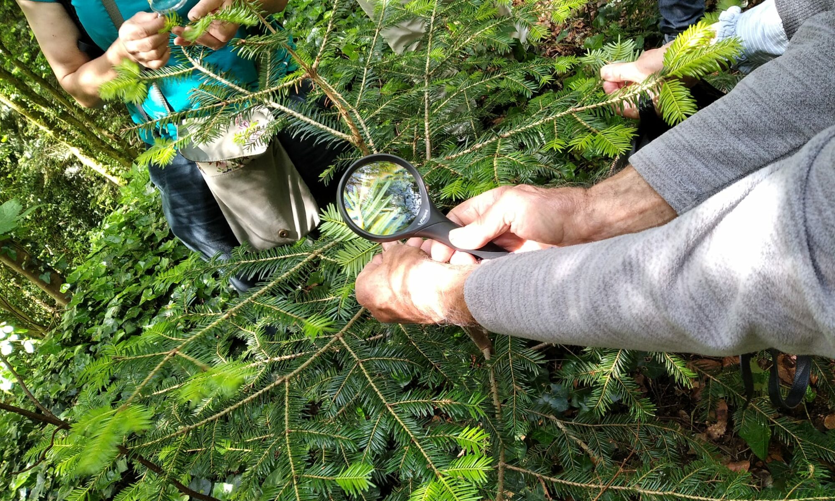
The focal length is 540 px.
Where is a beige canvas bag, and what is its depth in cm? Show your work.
Pixel: (254, 183)
Opposite edges: (193, 123), (296, 239)
Size in pixels = √((296 - 193)² + (239 - 123)²) = 155 px
Actual size ≈ 21.9 cm
Distance from the camera = focal length × actual size / size in pixels = 540 × 21.9 / 155 = 76.3 cm
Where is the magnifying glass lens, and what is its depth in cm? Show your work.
Pixel: (382, 198)
Opposite edges: (344, 189), (420, 206)
Size in pixels = √((420 - 344)² + (206 - 189)²) = 78 px
Actual size ≈ 8.1 cm
Distance from the camera = focal length × actual size / size in pixels = 540 × 8.1 / 78 = 56.1 cm
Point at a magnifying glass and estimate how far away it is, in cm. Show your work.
Pixel: (394, 203)
Opposite edges: (342, 177), (501, 255)
Size in pixels = √((501 - 342)² + (255 - 177)²) = 177 px
Actual size ≈ 18.2 cm
Distance from the camera = focal length × actual size / size in pixels = 540 × 18.2 / 177 = 55.5 cm
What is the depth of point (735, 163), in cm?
44.7
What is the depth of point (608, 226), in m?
0.54
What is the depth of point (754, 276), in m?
0.31
